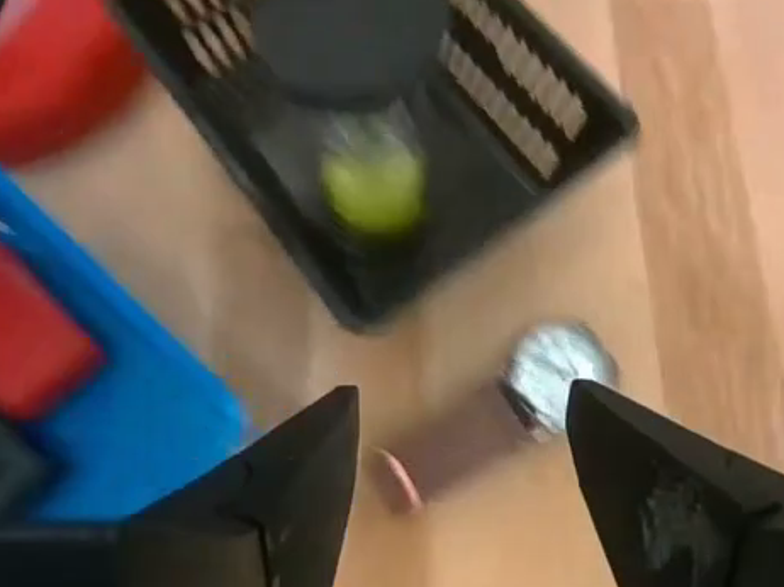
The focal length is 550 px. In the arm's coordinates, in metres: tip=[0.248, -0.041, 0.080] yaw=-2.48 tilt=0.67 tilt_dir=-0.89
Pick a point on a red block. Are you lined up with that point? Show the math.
Red block: pixel (11, 329)
Where the gripper would land if lowered straight down: (454, 441)
Offset right in the image: about -0.154 m
Offset up in the image: about 0.038 m
Image right, in the arm's axes = (cos(yaw), sin(yaw)) = (cos(-2.48), sin(-2.48)) = (-0.789, -0.614)
Image up, in the arm's axes = (-sin(yaw), cos(yaw)) = (0.614, -0.789)
Move = offset right * image right + offset up * image up = -0.154 * (-0.789, -0.614) + 0.038 * (0.614, -0.789) = (0.145, 0.065) m
Target = tip + move = (0.248, -0.041) + (0.145, 0.065) = (0.393, 0.024) m
Length of the move = sqrt(0.145^2 + 0.065^2) = 0.159 m
Lined up (within 0.02 m)? 0.159 >= 0.02, so no
